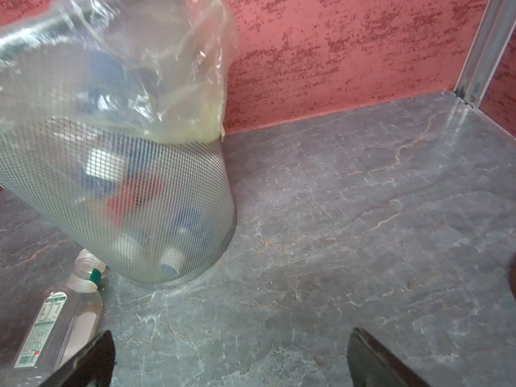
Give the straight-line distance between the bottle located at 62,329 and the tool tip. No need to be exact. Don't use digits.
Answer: Twenty-eight centimetres.
